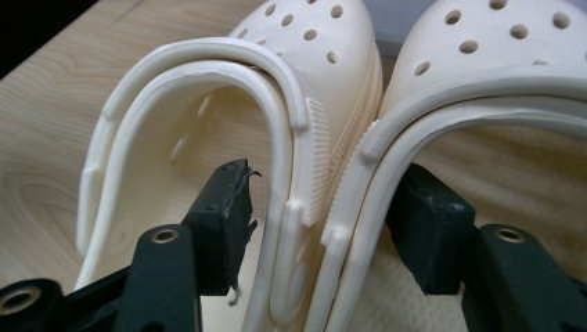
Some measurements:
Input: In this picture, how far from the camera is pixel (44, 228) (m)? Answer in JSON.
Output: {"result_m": 0.204}
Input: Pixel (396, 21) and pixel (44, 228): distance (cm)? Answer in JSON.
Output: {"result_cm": 29.1}
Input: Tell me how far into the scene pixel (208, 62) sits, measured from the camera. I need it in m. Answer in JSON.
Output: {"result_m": 0.091}
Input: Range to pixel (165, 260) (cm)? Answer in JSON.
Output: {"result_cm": 6.0}
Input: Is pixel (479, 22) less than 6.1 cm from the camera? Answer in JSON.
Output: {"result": false}
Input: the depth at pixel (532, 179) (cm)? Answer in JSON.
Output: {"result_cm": 15.1}
